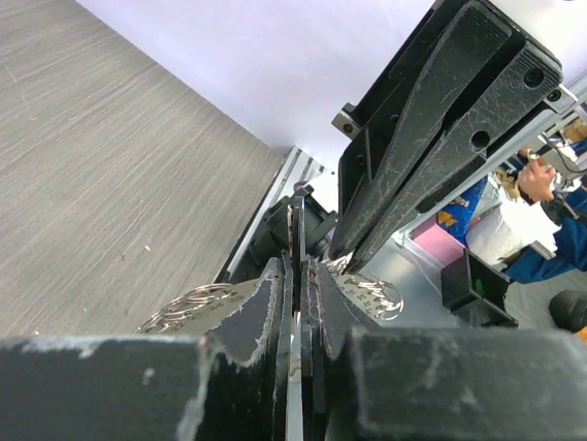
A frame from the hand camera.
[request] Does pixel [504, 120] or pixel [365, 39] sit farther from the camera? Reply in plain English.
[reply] Pixel [365, 39] is the more distant one.
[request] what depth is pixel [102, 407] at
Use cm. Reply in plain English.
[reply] The camera is 3.1 centimetres from pixel [102, 407].
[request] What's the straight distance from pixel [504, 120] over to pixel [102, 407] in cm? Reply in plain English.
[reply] Close to 18.5 centimetres.
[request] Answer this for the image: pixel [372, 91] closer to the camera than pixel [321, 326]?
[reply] no
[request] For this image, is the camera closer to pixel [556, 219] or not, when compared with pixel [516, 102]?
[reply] no
